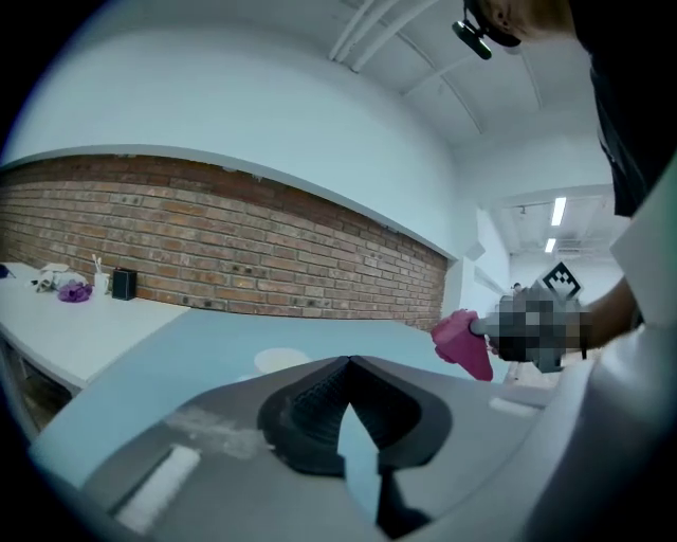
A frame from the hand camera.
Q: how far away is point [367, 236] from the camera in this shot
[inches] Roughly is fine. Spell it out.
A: thirty-nine inches
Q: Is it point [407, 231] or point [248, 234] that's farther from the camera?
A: point [407, 231]
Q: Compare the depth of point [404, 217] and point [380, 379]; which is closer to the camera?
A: point [380, 379]
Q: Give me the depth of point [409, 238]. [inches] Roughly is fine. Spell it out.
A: forty-seven inches
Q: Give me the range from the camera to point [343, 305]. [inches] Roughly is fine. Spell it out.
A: thirty-six inches
